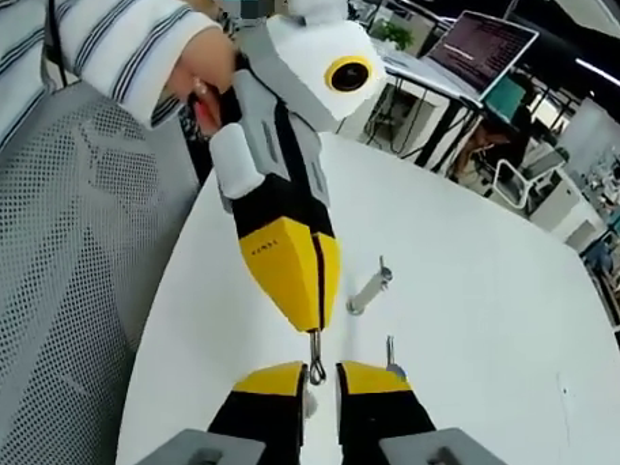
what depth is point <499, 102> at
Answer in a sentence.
In camera coordinates, point <499, 102> has a depth of 54.5 inches.
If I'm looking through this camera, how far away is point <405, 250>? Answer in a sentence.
The z-distance from the camera to point <405, 250> is 14.6 inches.
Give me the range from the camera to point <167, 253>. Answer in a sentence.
The picture puts point <167, 253> at a depth of 11.1 inches.
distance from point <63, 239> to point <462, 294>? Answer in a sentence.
A string stretched from point <63, 239> to point <462, 294> would measure 17.7 inches.
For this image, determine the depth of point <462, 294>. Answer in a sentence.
The range from the camera to point <462, 294> is 13.9 inches.
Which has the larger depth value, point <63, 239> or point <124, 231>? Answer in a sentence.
Of point <63, 239> and point <124, 231>, the one sitting further away is point <124, 231>.
